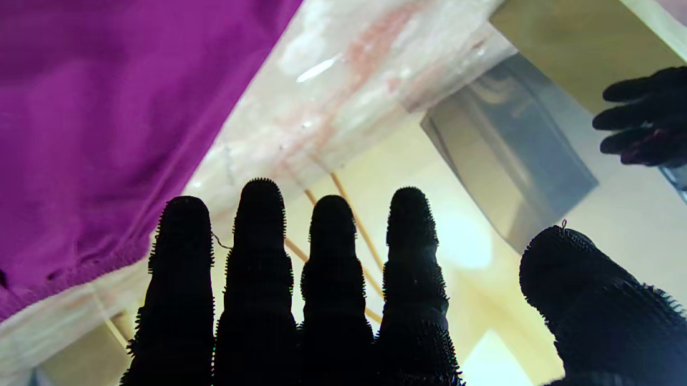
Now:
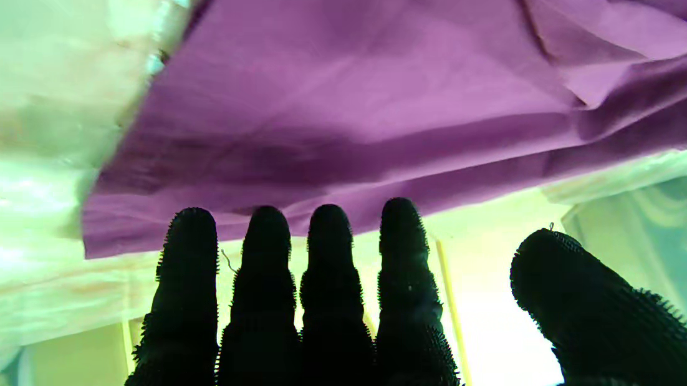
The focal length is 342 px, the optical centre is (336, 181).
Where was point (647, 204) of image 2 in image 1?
[481, 89]
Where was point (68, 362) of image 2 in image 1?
[77, 364]
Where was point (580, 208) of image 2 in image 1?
[432, 111]
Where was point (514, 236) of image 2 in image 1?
[389, 149]
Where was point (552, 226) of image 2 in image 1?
[415, 131]
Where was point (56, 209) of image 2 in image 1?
hidden
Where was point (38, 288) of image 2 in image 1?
[42, 314]
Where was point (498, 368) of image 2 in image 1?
hidden
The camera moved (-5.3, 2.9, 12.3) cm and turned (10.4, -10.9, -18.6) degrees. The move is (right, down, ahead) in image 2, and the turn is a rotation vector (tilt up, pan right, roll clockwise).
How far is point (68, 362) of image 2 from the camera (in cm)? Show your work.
Match in image 1: (77, 364)
Lens distortion: small
Without the rotation = (77, 364) rotated by (-10.4, 10.9, 18.6) degrees = (99, 337)
Shift in x = 99 - 68 = 31 px
Pixels from centre = 99 - 336 = -237 px
Depth = (focal length * move right - pixels from centre * move ahead) / shift = (342 * (-5.3) - (-237) * 12.3) / 31 = (-1812.6 - (-2915.1)) / 31 = 1102.5 / 31 = 35.6 cm
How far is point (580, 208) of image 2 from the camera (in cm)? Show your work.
Match in image 1: (432, 111)
Lens distortion: small
Without the rotation = (432, 111) rotated by (-10.4, 10.9, 18.6) degrees = (513, 217)
Shift in x = 513 - 580 = -67 px
Pixels from centre = 513 - 336 = 177 px
Depth = (focal length * move right - pixels from centre * move ahead) / shift = (342 * (-5.3) - 177 * 12.3) / (-67) = (-1812.6 - 2177.1) / (-67) = -3989.7 / (-67) = 59.5 cm
